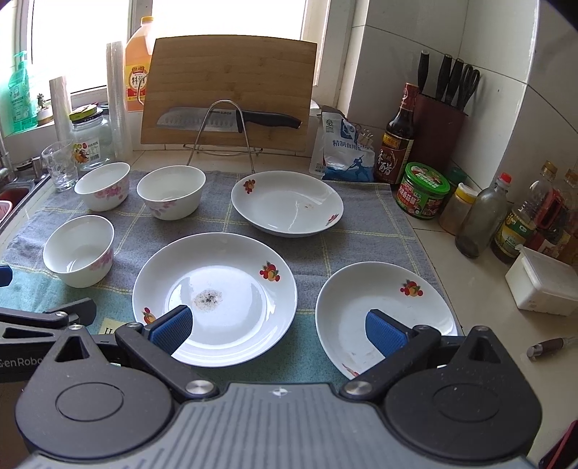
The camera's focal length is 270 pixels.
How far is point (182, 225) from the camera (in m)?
0.396
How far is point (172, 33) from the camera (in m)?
0.473
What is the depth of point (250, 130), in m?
0.503
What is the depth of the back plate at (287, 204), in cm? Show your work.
Real size ≈ 17.9 cm
Opposite edges: (231, 199), (343, 209)
Size in the image = √((343 − 231)² + (209 − 199)²) = 112 px
Distance from the camera = focal length × real size ÷ size in the image = 270 × 17.9 ÷ 112 = 43.2 cm
